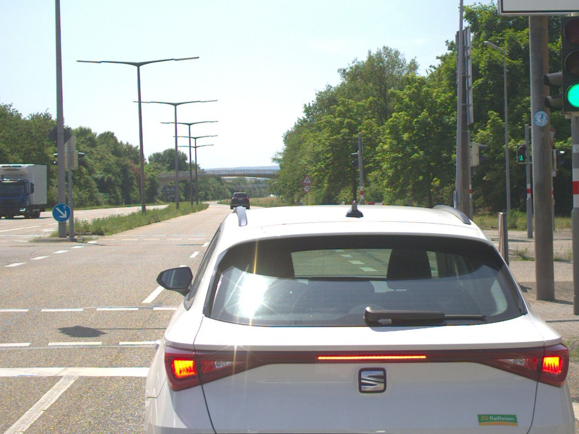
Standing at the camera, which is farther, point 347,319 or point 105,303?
point 105,303

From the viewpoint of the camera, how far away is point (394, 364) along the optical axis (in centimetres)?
425

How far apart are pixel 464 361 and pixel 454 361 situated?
0.03 metres

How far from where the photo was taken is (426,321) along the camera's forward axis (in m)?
4.33

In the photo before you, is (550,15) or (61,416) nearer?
(61,416)

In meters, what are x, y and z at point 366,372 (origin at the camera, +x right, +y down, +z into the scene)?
(0.27, 0.54, 4.33)

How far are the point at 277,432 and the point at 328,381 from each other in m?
0.25

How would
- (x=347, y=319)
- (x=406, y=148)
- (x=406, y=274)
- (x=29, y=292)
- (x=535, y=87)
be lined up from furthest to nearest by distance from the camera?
(x=406, y=148) → (x=535, y=87) → (x=29, y=292) → (x=406, y=274) → (x=347, y=319)

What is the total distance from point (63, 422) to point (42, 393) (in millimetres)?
1273

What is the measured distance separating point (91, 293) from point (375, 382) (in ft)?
48.3

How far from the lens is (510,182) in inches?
2347

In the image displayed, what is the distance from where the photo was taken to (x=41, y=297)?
17.8 meters

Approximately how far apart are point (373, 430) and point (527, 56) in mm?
58234

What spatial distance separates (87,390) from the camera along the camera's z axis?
31.1 ft

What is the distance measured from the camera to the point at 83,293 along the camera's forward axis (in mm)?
18605

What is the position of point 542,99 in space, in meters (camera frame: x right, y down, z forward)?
(11.97, -5.52, 58.62)

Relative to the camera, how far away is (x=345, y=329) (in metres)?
4.39

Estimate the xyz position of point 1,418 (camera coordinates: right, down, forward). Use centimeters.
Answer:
(-192, 134, 825)

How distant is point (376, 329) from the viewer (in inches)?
172

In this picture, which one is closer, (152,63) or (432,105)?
(432,105)

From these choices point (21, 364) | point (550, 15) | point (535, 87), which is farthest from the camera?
point (535, 87)

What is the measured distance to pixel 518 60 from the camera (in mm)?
59642

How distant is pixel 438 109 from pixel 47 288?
46386mm
